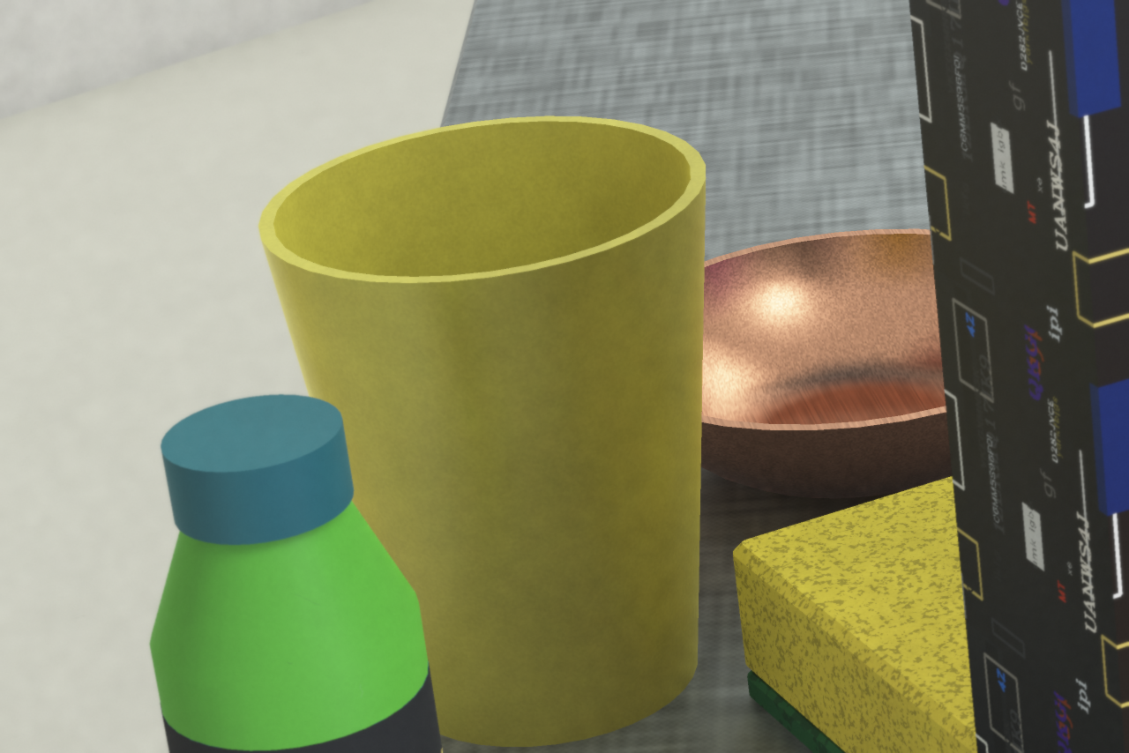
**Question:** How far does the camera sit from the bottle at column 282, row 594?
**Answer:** Close to 600 mm.

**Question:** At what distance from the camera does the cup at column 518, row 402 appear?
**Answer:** Its depth is about 697 mm.

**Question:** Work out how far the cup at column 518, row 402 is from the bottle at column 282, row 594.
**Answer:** 108 mm or so.

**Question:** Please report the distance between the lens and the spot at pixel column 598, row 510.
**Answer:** It's about 713 mm away.

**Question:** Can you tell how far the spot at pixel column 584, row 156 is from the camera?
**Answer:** About 757 mm.

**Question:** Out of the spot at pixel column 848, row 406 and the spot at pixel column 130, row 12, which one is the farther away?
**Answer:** The spot at pixel column 130, row 12 sits farther back.

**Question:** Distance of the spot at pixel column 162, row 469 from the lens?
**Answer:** Estimated at 3010 mm.

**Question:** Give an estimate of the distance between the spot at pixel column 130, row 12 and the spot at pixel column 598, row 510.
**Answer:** 3293 mm or so.

